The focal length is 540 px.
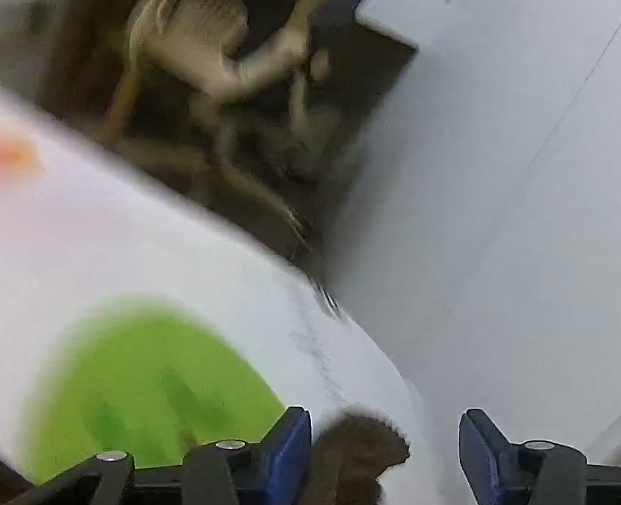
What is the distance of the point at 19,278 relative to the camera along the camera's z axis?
22.7 centimetres

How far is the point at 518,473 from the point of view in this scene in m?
0.089

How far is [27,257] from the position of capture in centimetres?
24.1

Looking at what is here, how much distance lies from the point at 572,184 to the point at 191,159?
993 millimetres

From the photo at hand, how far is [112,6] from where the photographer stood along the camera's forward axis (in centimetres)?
140.4

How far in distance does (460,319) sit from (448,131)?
1.396ft

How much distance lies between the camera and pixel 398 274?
100.5cm

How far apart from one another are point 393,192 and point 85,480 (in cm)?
113.1

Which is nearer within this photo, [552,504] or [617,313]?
[552,504]

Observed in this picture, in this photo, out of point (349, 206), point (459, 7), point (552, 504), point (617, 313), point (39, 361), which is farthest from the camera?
point (349, 206)

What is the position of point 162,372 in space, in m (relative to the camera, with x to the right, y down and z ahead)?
(-0.065, 0.051, 0.226)

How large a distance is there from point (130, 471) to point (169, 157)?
1333 millimetres

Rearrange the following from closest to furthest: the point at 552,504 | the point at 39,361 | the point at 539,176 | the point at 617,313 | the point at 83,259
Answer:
the point at 552,504 < the point at 39,361 < the point at 83,259 < the point at 617,313 < the point at 539,176

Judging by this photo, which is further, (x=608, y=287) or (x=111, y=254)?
(x=608, y=287)

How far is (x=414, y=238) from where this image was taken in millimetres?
990

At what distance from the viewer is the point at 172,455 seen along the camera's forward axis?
0.194 m

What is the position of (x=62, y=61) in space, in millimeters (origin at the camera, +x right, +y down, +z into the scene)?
(-736, -562, 1396)

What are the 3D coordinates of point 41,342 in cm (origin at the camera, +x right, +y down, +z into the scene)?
(-11.4, 3.5, 20.5)

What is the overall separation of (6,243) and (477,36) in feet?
3.328

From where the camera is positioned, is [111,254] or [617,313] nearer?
[111,254]

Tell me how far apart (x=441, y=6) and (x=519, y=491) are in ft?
4.511

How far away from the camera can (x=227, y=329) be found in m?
0.275

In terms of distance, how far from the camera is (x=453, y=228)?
2.771 ft
